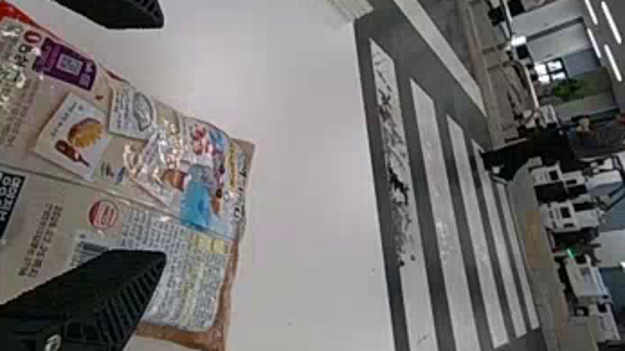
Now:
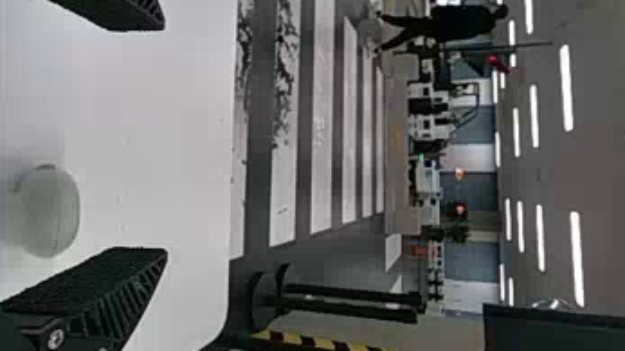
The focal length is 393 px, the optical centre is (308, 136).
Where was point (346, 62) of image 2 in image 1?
[457, 159]
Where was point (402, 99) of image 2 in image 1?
[528, 190]
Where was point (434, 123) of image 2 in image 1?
[574, 209]
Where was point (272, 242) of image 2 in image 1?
out of view
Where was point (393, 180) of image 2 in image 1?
[542, 285]
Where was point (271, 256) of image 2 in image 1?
out of view
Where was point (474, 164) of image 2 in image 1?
out of view
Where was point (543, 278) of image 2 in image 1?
out of view
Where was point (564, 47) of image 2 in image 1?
out of view
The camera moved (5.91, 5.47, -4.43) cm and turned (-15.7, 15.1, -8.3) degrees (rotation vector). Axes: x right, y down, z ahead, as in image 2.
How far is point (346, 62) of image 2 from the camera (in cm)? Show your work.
Match in image 1: (457, 159)
Lens distortion: small
Without the rotation = (457, 159) rotated by (15.7, -15.1, 8.3) degrees = (351, 65)
Parallax in x = 351 − 346 = 5 px, too small to triangulate
Depth ≈ 430.4 cm
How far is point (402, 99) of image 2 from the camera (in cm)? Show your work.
Match in image 1: (528, 190)
Lens distortion: small
Without the rotation = (528, 190) rotated by (15.7, -15.1, 8.3) degrees = (404, 102)
Parallax in y = 102 − 99 = 3 px, too small to triangulate
Depth ≈ 761.6 cm
